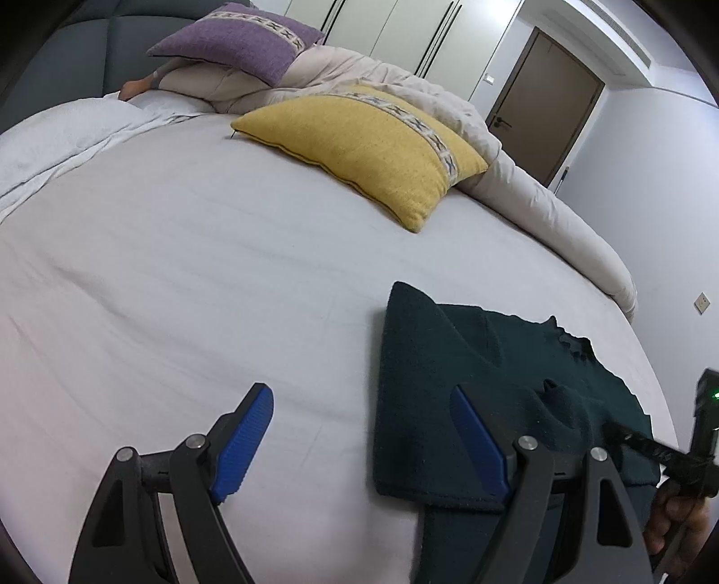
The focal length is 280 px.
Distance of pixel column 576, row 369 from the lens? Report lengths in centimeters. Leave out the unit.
28.7

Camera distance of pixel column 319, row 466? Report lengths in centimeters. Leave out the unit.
13.2

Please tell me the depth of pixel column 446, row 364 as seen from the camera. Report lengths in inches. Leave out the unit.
7.5

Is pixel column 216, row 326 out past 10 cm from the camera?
Yep

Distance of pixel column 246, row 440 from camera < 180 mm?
Yep

